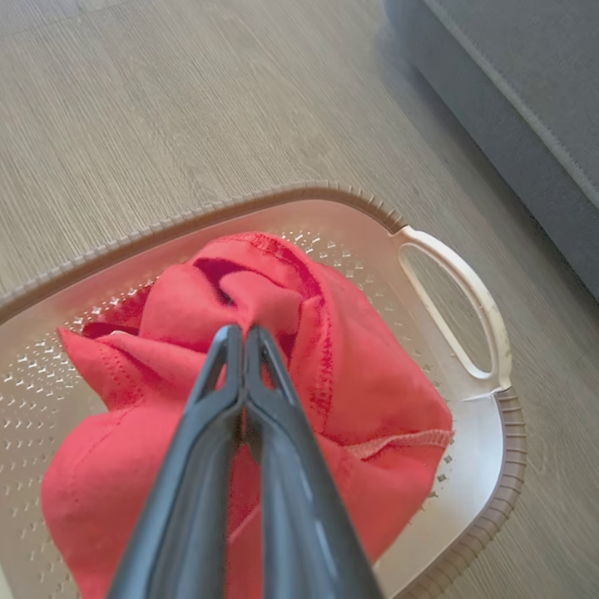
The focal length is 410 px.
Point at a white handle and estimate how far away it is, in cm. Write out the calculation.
Position in the image: (413, 238)
Edge pixels: (411, 227), (510, 383)
Apparent size = sqrt((510 - 411)^2 + (383 - 227)^2) = 185 px
Actual size: about 10.8 cm
Distance = focal length * actual size / apparent size = 410 * 10.8 / 185 = 23.9 cm
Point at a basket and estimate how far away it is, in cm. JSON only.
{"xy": [7, 398], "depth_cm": 23.5}
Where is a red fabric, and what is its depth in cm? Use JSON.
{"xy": [250, 281], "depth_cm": 12.7}
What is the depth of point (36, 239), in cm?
37.4
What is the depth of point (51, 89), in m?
0.42
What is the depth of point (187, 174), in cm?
42.0
